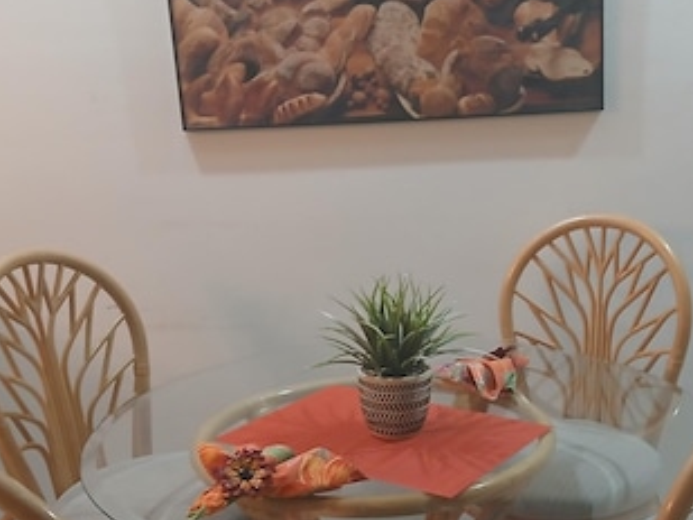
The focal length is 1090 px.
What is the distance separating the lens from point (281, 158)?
2514 mm

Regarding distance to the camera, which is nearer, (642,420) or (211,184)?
(642,420)

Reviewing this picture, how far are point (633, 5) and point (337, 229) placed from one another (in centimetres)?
83

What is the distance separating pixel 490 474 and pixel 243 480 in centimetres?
35

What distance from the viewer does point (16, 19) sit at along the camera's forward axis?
2.49 meters

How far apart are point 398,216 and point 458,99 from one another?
12.0 inches

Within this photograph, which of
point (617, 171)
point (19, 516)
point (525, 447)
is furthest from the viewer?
point (617, 171)

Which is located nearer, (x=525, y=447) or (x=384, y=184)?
(x=525, y=447)

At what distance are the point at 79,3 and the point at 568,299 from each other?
1267 millimetres

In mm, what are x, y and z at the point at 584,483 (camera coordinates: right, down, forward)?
(358, 337, 1600)

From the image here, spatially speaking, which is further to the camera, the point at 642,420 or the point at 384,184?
the point at 384,184

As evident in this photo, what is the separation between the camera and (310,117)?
8.03 ft

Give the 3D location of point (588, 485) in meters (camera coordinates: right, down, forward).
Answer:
(0.36, 0.34, 1.59)

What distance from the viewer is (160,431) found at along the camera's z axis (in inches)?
80.3

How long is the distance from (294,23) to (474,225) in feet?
1.96

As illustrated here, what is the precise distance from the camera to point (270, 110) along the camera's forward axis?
245 cm

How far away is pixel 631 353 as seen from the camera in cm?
251

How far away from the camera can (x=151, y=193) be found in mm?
2557

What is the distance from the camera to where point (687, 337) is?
2184mm

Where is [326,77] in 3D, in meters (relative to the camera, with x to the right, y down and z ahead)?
(-0.04, -0.40, 2.42)

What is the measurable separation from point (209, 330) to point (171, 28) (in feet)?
2.28

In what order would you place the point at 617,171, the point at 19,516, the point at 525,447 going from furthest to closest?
the point at 617,171 → the point at 525,447 → the point at 19,516

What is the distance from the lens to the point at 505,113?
2.41 m
